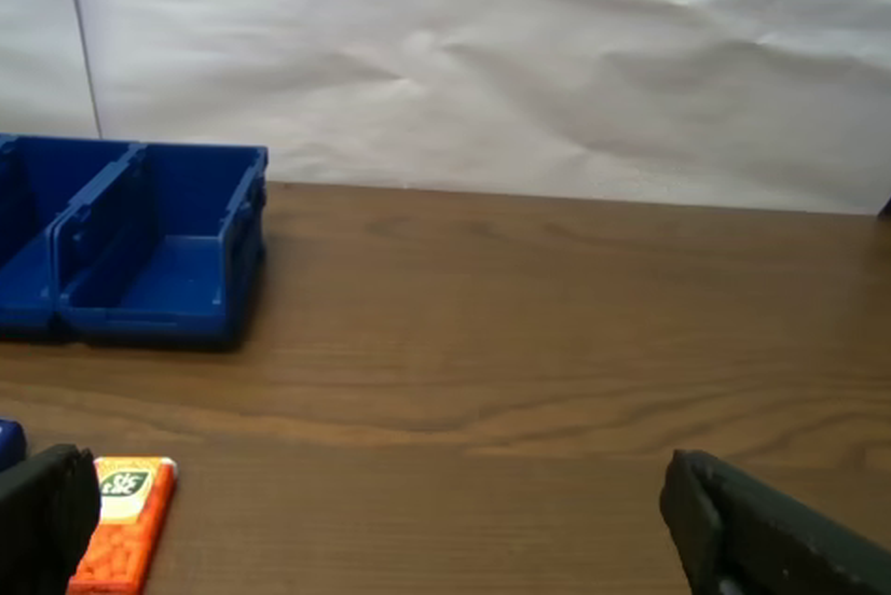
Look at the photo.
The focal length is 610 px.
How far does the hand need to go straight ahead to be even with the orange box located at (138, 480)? 4.7 in.
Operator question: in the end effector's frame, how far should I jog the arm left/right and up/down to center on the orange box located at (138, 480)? 4.5 in left; 5.5 in down.
